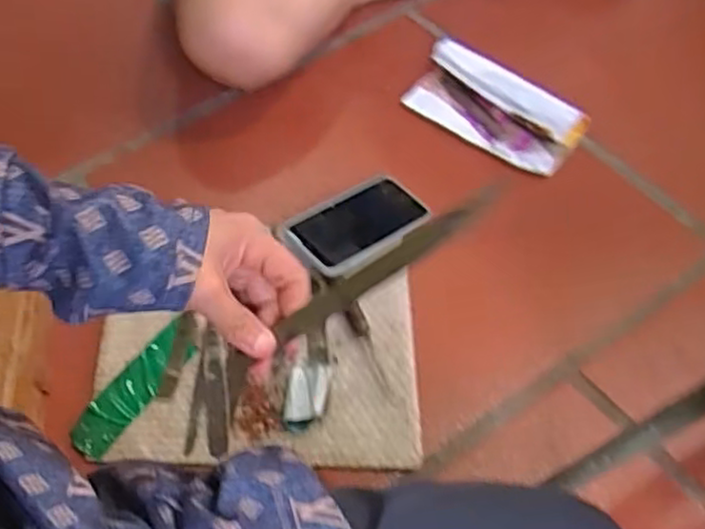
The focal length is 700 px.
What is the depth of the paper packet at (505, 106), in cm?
82.6
